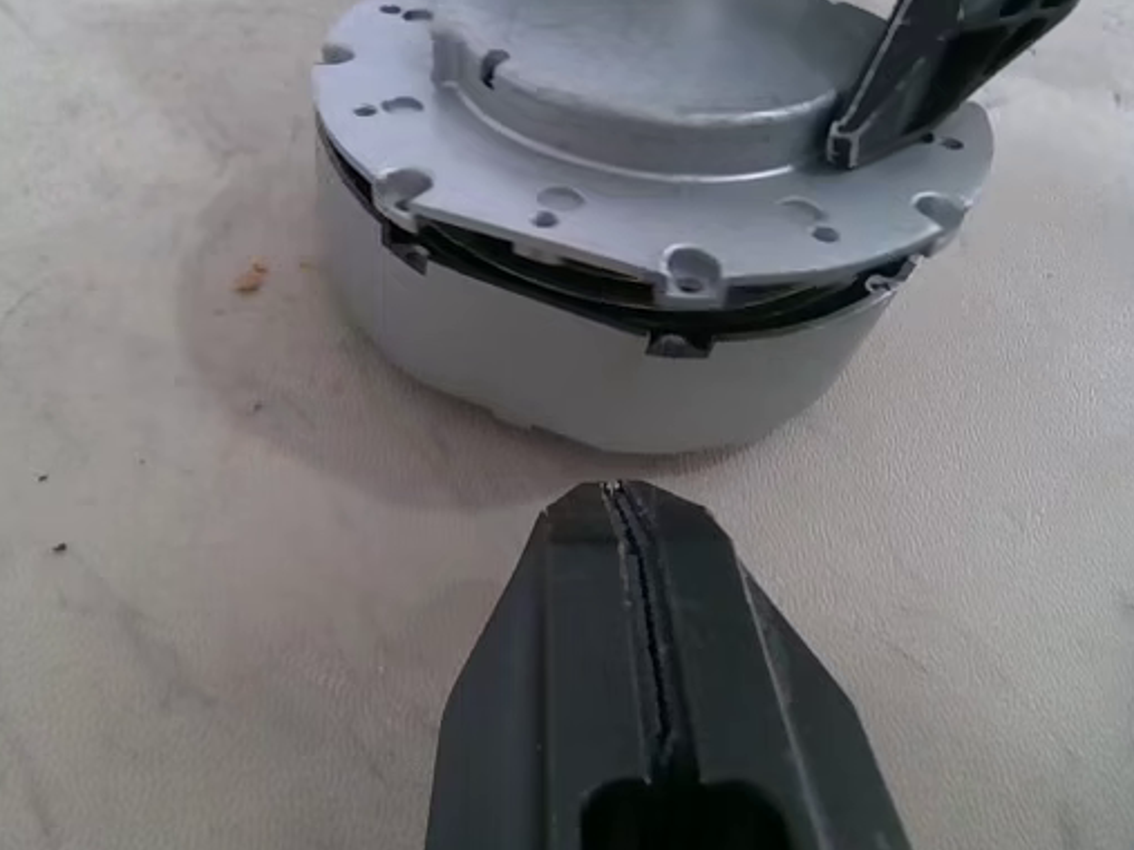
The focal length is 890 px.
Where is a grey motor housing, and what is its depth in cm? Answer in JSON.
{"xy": [598, 233], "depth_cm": 10.4}
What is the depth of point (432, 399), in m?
0.139
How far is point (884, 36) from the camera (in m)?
0.107
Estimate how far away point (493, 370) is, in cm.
12.1
